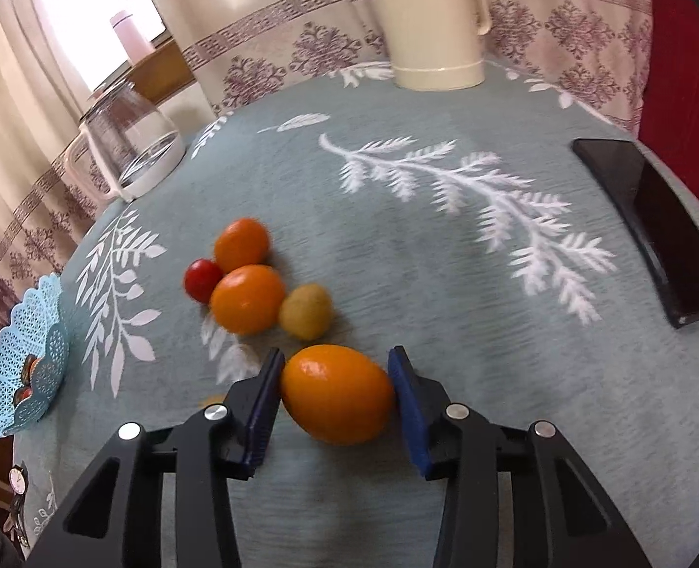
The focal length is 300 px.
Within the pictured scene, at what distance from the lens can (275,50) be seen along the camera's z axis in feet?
1.438

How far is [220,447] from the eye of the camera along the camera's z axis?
0.207 feet

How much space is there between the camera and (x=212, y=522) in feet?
0.126

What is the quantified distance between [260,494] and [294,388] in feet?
0.203

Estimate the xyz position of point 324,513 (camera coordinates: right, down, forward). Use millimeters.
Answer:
(-9, 92, 95)

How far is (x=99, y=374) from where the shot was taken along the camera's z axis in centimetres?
18.2

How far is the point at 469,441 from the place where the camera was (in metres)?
0.063

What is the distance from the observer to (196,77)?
41.9 cm

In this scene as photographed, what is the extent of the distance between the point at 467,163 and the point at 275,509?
238 mm

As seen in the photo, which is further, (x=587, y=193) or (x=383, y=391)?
(x=587, y=193)

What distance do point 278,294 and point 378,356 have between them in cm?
6.0

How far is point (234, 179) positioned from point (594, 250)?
0.316 meters

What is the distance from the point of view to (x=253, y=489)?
107 mm

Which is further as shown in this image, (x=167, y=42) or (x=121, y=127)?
(x=167, y=42)

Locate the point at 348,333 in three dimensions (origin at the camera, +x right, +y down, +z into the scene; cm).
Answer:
(-0.1, 2.4, 14.6)

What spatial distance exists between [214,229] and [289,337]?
14.3 centimetres

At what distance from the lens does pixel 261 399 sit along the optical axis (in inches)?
3.26

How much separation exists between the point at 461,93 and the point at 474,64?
0.184 feet

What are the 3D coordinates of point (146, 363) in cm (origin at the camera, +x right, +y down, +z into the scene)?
(-14.3, 5.7, 17.4)

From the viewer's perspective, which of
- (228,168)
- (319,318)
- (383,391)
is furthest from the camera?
(228,168)

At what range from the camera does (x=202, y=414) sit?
7.0 centimetres

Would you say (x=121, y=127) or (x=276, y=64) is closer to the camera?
(x=121, y=127)

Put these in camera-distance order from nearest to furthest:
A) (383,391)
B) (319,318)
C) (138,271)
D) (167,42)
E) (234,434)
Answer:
(234,434) < (383,391) < (319,318) < (138,271) < (167,42)
